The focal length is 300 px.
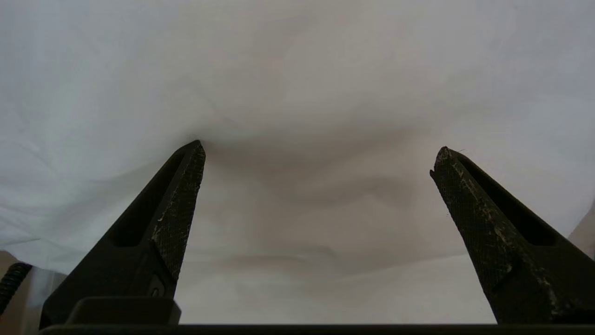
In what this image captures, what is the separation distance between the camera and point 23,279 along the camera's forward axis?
18.37 inches
